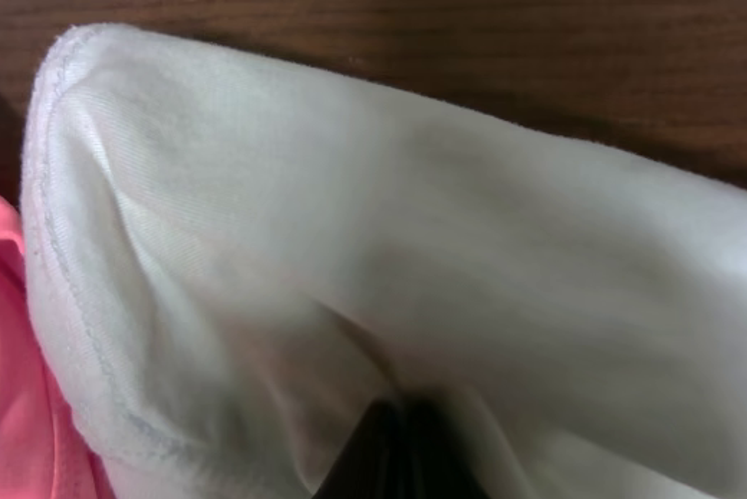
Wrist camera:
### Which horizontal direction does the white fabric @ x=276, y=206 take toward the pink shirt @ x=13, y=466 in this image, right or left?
left

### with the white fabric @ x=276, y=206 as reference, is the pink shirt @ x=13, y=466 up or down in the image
down

